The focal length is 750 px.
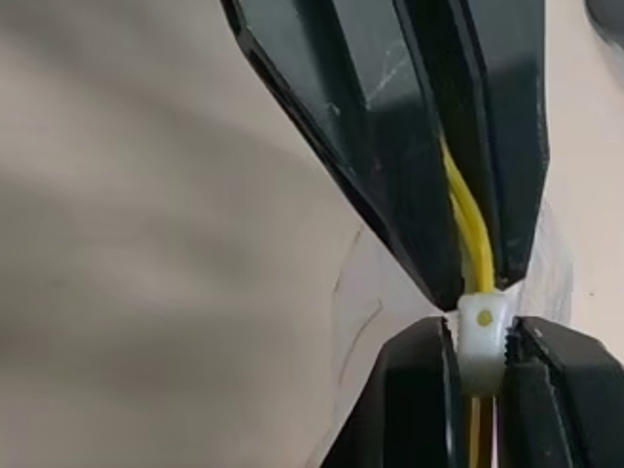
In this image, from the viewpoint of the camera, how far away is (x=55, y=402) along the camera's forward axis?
152mm

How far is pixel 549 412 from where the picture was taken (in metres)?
0.069

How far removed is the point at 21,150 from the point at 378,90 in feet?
0.356

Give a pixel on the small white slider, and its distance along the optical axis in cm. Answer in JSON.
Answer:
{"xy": [480, 338], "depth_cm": 8.2}

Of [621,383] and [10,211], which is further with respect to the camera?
[10,211]

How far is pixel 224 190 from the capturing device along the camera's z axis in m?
0.200

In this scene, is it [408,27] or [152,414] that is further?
[152,414]

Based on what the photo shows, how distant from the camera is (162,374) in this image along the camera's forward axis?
170 millimetres

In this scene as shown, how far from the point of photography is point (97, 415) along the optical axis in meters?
0.157

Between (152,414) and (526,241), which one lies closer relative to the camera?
(526,241)

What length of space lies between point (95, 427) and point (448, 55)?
0.360 feet

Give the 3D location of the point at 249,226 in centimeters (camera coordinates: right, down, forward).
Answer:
(-1.6, -0.2, 20.2)

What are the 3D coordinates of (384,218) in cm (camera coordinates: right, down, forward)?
(0.8, -0.2, 8.4)

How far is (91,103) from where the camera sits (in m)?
0.180

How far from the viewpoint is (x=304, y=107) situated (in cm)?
7.9

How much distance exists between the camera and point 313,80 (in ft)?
0.259

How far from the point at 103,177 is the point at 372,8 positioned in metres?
0.110

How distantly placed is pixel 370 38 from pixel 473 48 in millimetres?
13
